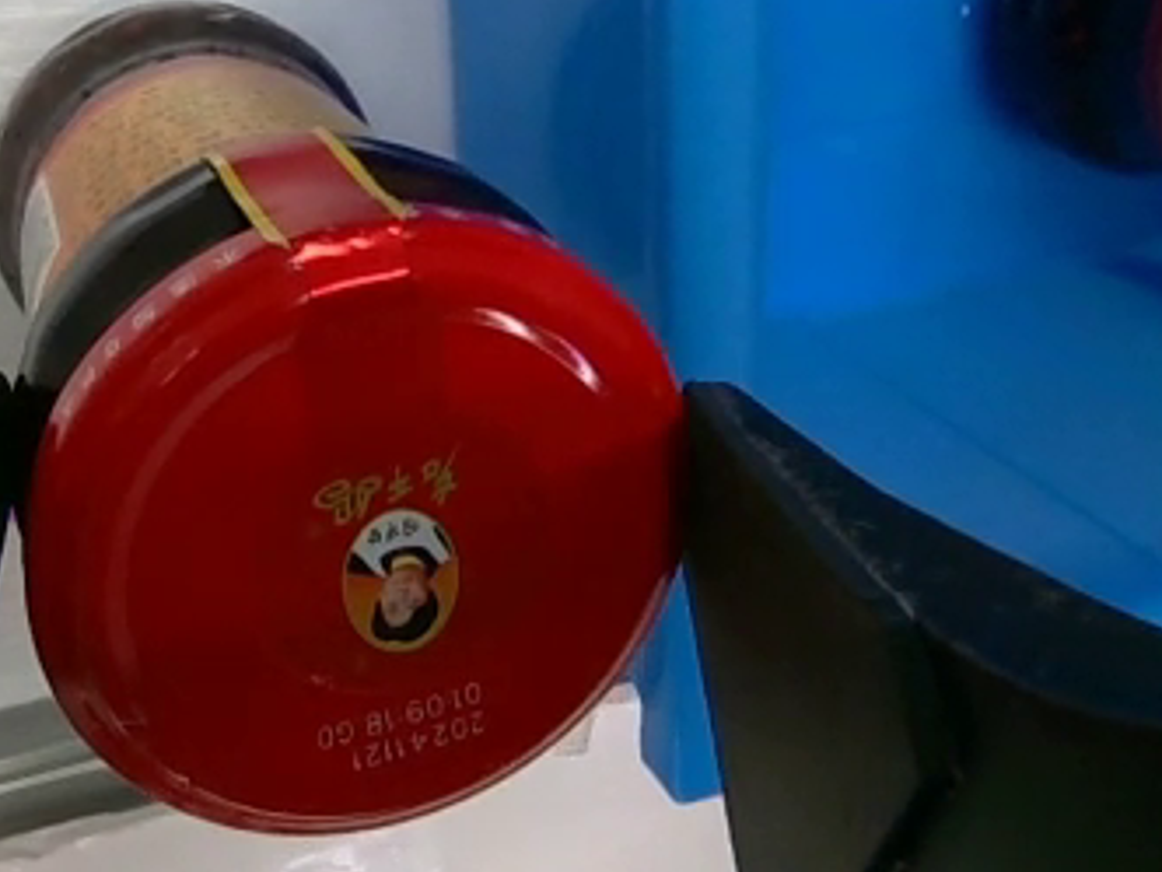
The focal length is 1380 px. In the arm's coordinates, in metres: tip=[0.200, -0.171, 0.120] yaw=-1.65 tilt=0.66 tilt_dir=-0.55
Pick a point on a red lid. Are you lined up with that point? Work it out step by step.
Red lid: pixel (351, 506)
Where the gripper would land if lowered vertically: (340, 409)
Offset right in the image ≈ -0.006 m
Offset up in the image ≈ 0.002 m
Image right, in the arm's axes = (cos(yaw), sin(yaw)) = (cos(-1.65), sin(-1.65)) = (-0.079, -0.997)
Image up, in the arm's axes = (-sin(yaw), cos(yaw)) = (0.997, -0.079)
Move = offset right · image right + offset up · image up = -0.006 · (-0.079, -0.997) + 0.002 · (0.997, -0.079) = (0.002, 0.006) m
New position = tip + move = (0.200, -0.171) + (0.002, 0.006) = (0.202, -0.165) m
Distance to move = √(0.002² + 0.006²) = 0.006 m
Lined up (within 0.02 m)? 0.006 < 0.02, so yes
